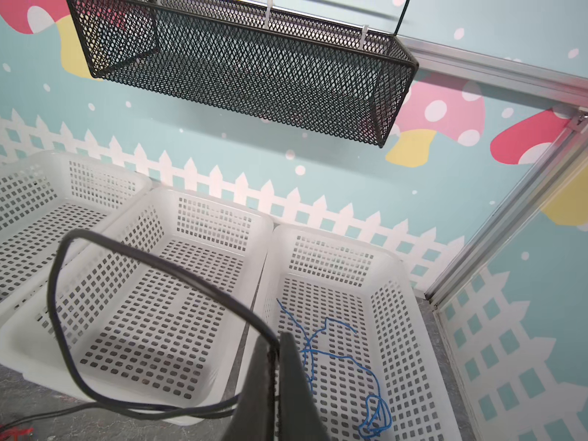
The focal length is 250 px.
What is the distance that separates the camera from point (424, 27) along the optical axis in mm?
359

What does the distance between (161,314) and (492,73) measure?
23.99 inches

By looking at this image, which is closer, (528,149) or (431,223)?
(528,149)

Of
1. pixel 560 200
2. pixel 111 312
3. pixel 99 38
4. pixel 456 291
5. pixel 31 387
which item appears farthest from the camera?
pixel 456 291

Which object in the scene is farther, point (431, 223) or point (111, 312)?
point (431, 223)

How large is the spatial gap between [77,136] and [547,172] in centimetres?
91.3

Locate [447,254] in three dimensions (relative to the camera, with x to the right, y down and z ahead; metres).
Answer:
(0.336, 0.068, 0.575)

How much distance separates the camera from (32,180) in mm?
477

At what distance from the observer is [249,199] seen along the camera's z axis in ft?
1.836

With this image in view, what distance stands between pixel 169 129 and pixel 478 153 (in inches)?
22.94

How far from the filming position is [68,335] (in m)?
0.331

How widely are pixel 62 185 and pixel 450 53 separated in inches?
30.75

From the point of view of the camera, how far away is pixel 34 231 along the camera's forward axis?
0.463m

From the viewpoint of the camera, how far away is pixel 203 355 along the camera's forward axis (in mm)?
386

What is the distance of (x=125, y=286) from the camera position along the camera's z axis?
42.5 centimetres

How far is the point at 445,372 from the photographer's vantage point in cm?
51.6

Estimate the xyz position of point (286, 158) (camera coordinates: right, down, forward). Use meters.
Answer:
(-0.018, -0.118, 0.498)

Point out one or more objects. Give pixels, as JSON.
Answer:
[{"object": "blue cable", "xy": [346, 358]}]
